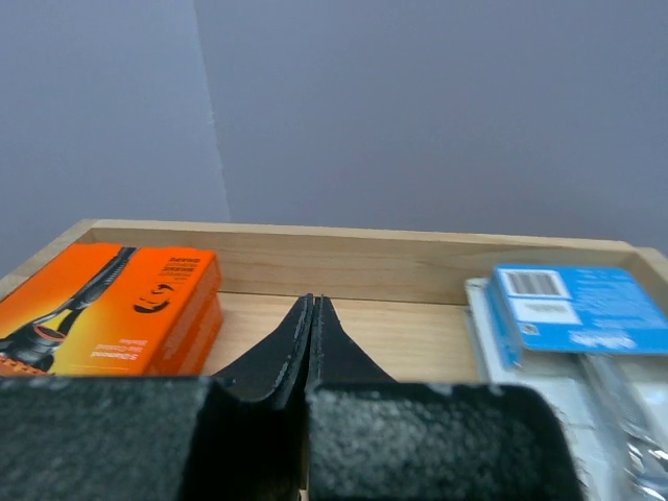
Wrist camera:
Depth-wise, pixel (637, 355) or pixel (568, 67): which comes first?
Answer:
pixel (637, 355)
Estimate the distance from the camera to pixel (408, 182). Answer in centimeters. Digits only.
Answer:
50.4
Tell me by how much pixel (74, 337) is farther from the camera than pixel (292, 370). Answer in centimeters. Digits only.
Answer:
11.6
How long would a straight line from pixel (637, 355) to pixel (408, 182) be, in centimeters? Digits only.
Answer:
33.7
